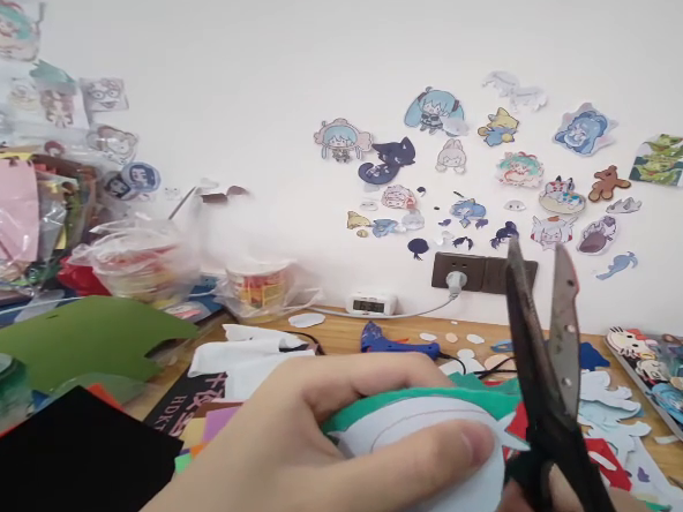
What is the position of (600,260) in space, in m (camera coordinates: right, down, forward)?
(0.412, 0.019, 0.509)

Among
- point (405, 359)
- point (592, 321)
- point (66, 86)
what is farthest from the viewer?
point (66, 86)

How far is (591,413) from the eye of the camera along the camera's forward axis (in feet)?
1.354

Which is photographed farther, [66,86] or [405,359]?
[66,86]

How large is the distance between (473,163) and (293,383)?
1.597 feet

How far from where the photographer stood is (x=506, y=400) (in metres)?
0.125

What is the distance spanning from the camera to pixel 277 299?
26.00 inches

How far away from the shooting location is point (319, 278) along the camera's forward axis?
0.696m

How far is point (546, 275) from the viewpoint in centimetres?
56.7

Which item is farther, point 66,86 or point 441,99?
point 66,86

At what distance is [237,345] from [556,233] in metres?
0.495

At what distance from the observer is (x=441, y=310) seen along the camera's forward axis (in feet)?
2.146

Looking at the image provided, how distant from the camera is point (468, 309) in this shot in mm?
653

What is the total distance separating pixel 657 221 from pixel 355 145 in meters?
0.504

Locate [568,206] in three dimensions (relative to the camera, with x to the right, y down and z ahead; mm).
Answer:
(338, -95, 480)

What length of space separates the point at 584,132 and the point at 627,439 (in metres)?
0.511

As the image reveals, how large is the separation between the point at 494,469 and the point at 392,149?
1.712 ft

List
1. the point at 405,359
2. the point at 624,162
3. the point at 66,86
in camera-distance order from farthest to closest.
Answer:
1. the point at 66,86
2. the point at 624,162
3. the point at 405,359

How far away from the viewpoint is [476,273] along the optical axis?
59.1 cm

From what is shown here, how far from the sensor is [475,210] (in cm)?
54.3

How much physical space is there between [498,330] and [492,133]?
0.446 meters

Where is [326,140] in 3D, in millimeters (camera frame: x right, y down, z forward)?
(-24, -237, 570)
